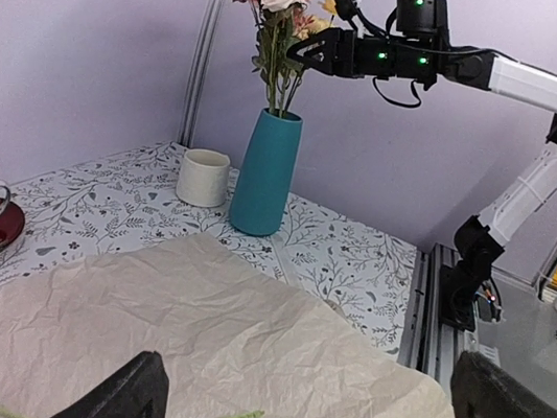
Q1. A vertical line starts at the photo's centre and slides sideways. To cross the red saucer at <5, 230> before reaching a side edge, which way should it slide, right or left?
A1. left

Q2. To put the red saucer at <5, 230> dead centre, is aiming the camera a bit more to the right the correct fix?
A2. no

